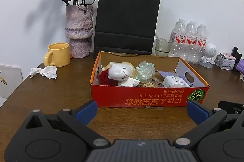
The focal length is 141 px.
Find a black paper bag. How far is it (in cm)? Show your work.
Location: (126, 21)
Endpoints: (95, 20), (155, 28)
Size in the image = √((155 - 95)² + (28 - 20)²) = 61 px
True size ≈ 25.1 cm
Depth = focal length · true size / size in the image = 141 · 25.1 / 61 = 58.0 cm
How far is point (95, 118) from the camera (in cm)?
30.7
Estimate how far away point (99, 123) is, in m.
0.296
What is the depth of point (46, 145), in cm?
4.7
